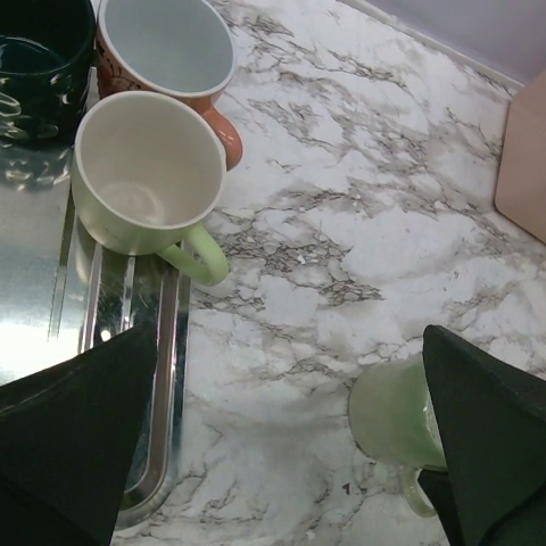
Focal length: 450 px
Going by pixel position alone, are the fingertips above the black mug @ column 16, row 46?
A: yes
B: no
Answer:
B
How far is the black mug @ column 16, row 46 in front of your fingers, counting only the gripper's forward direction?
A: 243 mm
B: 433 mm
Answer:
A
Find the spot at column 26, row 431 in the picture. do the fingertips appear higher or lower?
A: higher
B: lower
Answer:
A
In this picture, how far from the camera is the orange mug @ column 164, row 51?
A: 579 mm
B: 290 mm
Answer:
B
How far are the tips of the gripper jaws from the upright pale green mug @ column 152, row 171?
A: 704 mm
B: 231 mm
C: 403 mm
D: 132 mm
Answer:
B
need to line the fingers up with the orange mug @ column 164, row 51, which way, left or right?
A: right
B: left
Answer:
B
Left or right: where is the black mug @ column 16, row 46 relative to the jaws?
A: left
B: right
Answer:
A
